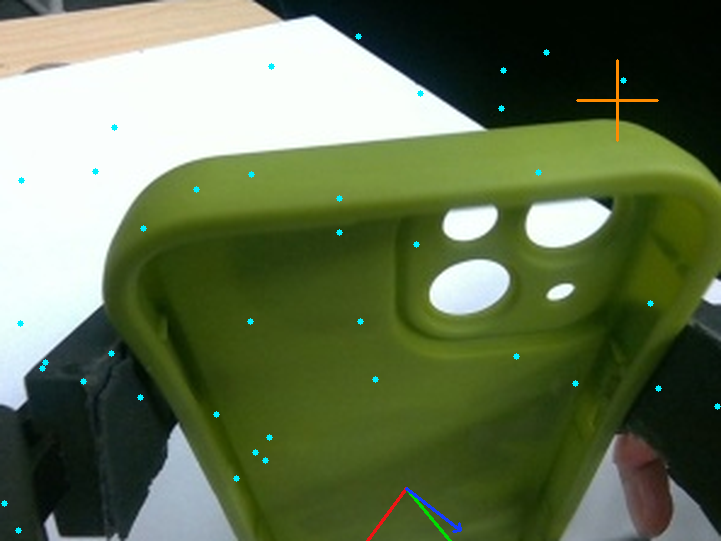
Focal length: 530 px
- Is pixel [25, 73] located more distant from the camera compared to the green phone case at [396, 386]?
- yep
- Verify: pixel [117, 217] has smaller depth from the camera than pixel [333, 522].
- nope
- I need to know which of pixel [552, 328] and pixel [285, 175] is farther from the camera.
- pixel [552, 328]
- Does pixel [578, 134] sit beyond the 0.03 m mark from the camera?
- yep
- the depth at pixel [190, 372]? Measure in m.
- 0.078 m
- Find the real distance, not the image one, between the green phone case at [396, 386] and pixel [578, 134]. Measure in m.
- 0.048 m
